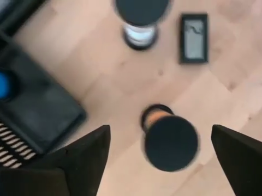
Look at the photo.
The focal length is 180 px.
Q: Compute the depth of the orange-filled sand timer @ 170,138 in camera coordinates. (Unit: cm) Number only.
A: 13.6
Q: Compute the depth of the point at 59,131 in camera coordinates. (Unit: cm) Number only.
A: 24.2
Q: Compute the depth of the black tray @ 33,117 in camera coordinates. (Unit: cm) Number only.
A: 24.2
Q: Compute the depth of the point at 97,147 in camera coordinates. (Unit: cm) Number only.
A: 8.5
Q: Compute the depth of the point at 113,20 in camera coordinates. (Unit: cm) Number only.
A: 22.9
